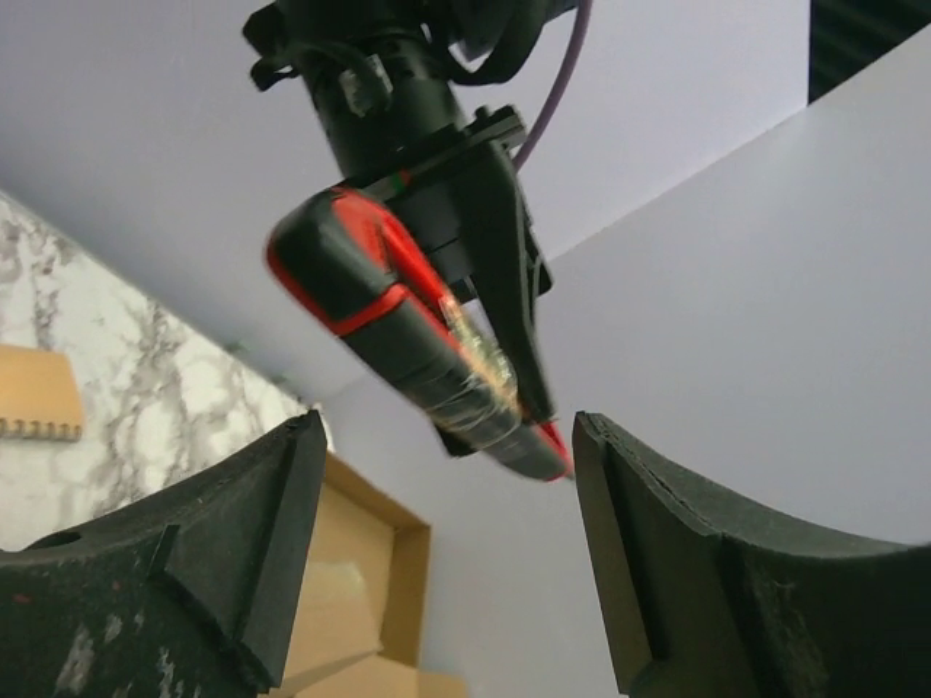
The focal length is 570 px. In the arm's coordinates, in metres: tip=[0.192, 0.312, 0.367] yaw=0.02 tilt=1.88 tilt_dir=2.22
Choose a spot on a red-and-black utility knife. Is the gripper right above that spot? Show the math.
Red-and-black utility knife: pixel (344, 255)
Spot straight below the gripper: (447, 427)
Gap right in the picture ≈ -0.047 m
Gap up in the picture ≈ -0.038 m (measured in the arm's xy plane; from this camera angle, the point appears above the landing spot)
Picture right, in the arm's axes = (cos(yaw), sin(yaw)) = (cos(0.02), sin(0.02)) = (1.000, 0.020)
Picture up, in the arm's axes = (-sin(yaw), cos(yaw)) = (-0.020, 1.000)
Move = gap right × picture right + gap up × picture up = -0.047 × (1.000, 0.020) + (-0.038) × (-0.020, 1.000) = (-0.046, -0.039) m
Goal = tip + move = (0.192, 0.312) + (-0.046, -0.039) = (0.146, 0.273) m
Distance to move = √((-0.046)² + (-0.039)²) = 0.060 m
Lined up (within 0.02 m)? 0.060 ≥ 0.02, so no
